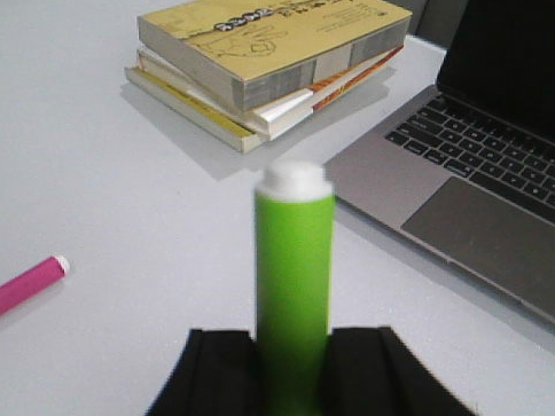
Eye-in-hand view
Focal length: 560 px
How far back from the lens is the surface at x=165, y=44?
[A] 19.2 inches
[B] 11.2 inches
A
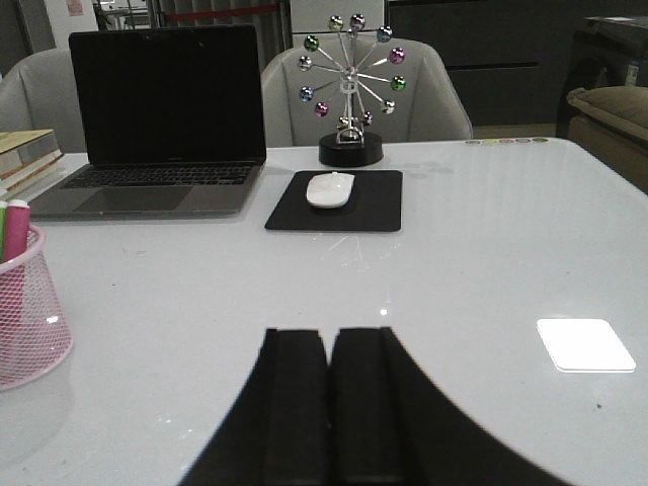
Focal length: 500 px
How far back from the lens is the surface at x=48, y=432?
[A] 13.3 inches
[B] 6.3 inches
A
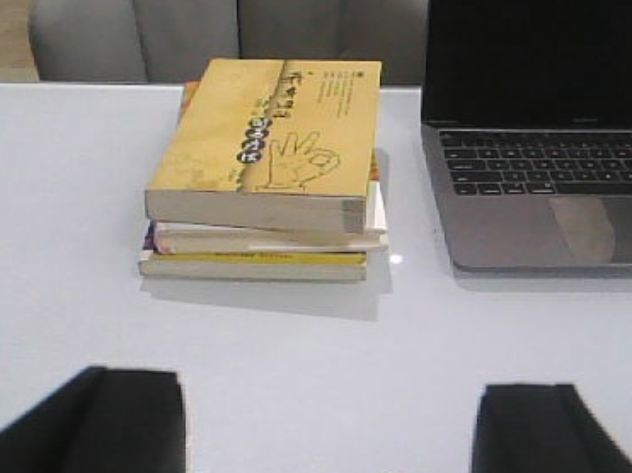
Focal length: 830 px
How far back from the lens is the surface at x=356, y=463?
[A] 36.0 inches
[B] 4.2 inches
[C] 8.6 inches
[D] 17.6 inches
D
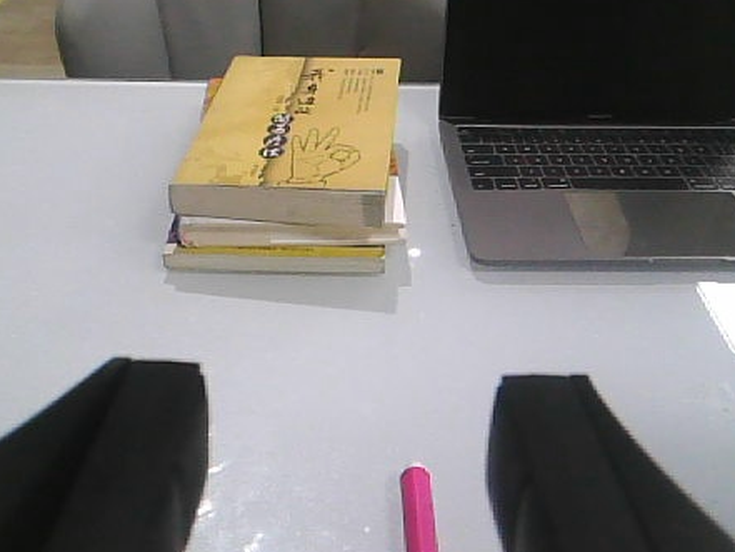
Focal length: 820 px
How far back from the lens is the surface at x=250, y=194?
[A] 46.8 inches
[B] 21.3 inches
B
